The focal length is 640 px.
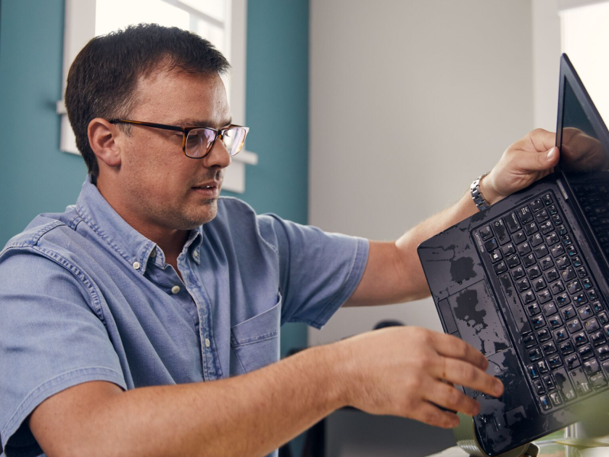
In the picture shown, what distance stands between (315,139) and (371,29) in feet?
1.89

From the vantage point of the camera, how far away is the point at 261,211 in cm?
273

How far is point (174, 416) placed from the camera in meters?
0.66

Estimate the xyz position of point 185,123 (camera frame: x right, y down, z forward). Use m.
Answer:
(-0.20, -0.18, 1.08)

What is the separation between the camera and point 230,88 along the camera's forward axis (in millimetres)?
2580

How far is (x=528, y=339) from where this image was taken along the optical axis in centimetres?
71

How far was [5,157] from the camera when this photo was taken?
5.75 feet

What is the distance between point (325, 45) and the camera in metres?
3.15

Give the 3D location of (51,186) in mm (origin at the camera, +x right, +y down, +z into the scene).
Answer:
(-756, -124, 1891)

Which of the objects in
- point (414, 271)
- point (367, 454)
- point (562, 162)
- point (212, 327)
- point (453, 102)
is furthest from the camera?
point (453, 102)

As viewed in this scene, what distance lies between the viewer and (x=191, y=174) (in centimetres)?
109

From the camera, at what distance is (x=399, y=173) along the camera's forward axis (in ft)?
9.46

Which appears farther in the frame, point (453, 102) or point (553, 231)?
point (453, 102)

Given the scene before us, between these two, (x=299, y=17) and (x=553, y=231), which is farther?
(x=299, y=17)

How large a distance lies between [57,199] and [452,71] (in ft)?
5.68

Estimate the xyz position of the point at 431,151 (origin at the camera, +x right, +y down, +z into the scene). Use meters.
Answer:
(0.55, -0.34, 2.80)

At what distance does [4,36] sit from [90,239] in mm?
1047

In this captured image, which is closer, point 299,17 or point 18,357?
point 18,357

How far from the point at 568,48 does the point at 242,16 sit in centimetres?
131

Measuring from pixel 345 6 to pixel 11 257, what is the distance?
256 centimetres

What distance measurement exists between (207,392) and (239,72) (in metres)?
2.14

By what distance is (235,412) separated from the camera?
2.17 feet

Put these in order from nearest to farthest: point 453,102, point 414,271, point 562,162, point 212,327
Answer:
point 562,162 → point 212,327 → point 414,271 → point 453,102
